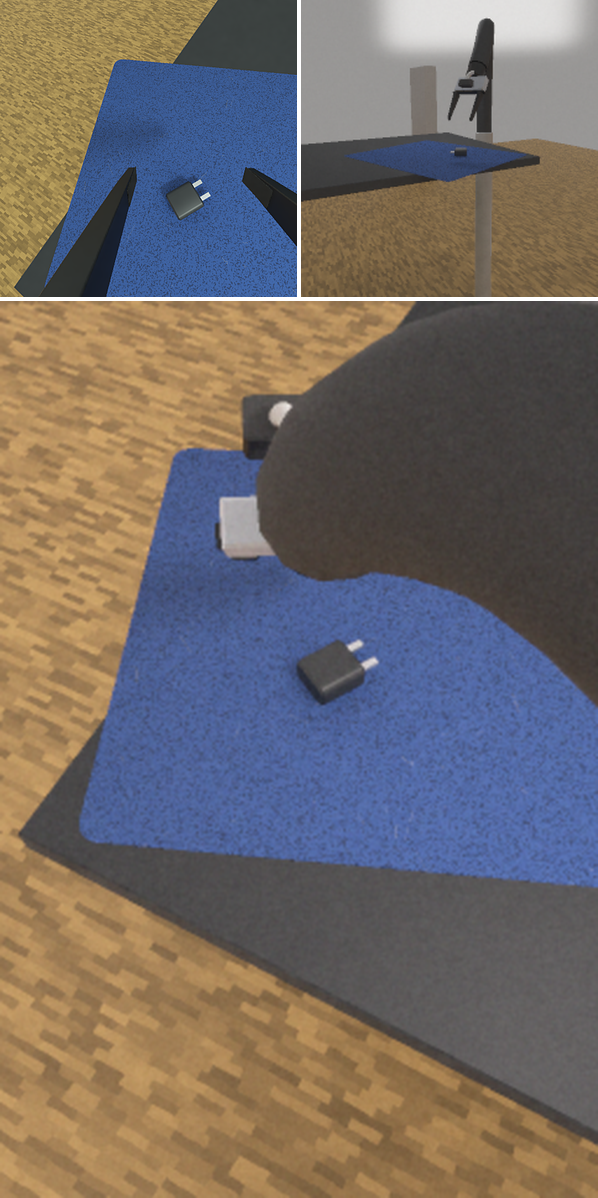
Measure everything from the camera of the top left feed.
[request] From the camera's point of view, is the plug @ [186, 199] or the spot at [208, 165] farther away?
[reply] The spot at [208, 165]
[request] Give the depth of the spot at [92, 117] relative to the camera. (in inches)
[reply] 54.4 inches
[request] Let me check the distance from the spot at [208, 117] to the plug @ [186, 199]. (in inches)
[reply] 6.2 inches
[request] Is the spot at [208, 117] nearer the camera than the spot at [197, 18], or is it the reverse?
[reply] The spot at [208, 117]
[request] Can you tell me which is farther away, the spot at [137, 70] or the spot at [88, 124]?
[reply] The spot at [88, 124]
